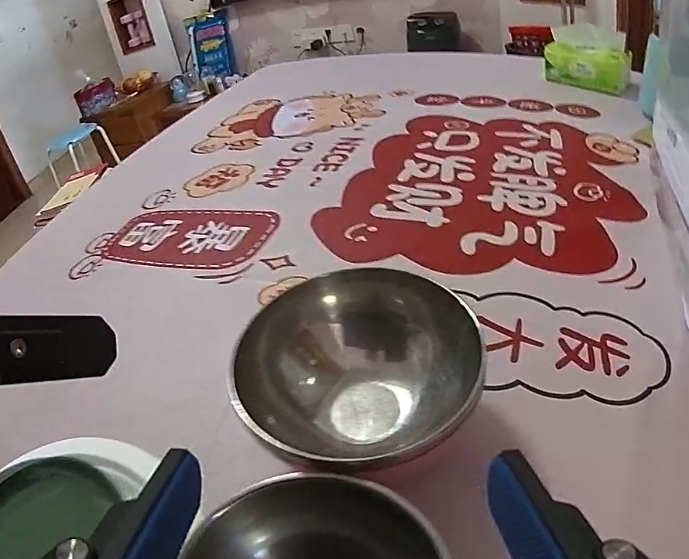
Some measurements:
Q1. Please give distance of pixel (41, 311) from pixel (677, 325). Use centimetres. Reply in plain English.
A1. Measured in 3D, the distance from pixel (41, 311) to pixel (677, 325) is 56.6 centimeters.

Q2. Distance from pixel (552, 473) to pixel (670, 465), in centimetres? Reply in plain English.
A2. Going straight from pixel (670, 465) to pixel (552, 473) covers 7.2 centimeters.

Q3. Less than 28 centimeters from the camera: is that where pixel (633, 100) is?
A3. no

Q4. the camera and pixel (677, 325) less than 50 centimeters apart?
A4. yes

